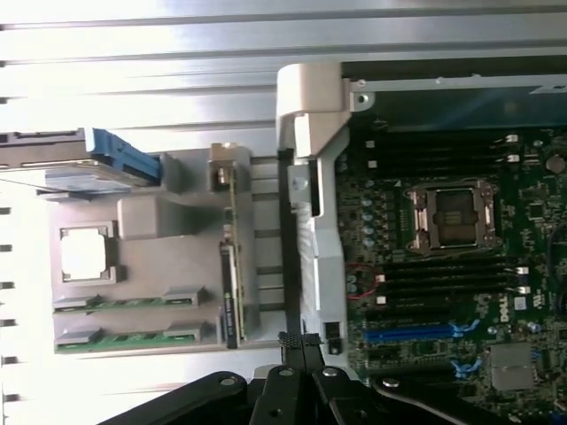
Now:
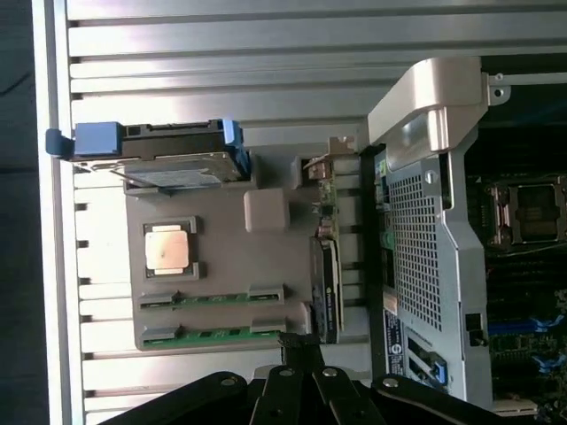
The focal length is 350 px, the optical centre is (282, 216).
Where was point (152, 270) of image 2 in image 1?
[68, 274]
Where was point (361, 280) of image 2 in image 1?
[282, 284]
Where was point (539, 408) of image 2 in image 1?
hidden
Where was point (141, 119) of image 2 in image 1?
[63, 123]
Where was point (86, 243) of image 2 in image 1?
[9, 247]
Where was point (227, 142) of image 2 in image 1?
[88, 150]
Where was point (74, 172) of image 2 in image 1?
out of view
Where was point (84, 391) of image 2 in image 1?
[4, 396]
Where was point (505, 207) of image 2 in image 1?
[423, 211]
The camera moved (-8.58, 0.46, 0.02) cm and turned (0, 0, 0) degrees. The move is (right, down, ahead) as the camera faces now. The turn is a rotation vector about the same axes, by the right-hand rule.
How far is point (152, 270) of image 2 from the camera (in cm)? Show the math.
Match in image 1: (68, 274)
Lens distortion: small
Without the rotation = (68, 274) rotated by (0, 0, 0) degrees = (68, 274)
Disparity in x = 68 - 152 = -84 px
Pixels from centre = 68 - 282 = -214 px
Depth = (focal length * move right - pixels from centre * move ahead) / disparity = (350 * (-8.58) - (-214) * 0.02) / (-84) = (-3003 - (-4.28)) / (-84) = -2998.72 / (-84) = 35.7 cm
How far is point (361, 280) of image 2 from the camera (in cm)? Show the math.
Match in image 1: (282, 284)
Lens distortion: small
Without the rotation = (282, 284) rotated by (0, 0, 0) degrees = (282, 284)
Disparity in x = 282 - 361 = -79 px
Pixels from centre = 282 - 282 = 0 px
Depth = (focal length * move right - pixels from centre * move ahead) / disparity = (350 * (-8.58) - 0 * 0.02) / (-79) = (-3003 - 0) / (-79) = -3003 / (-79) = 38.0 cm
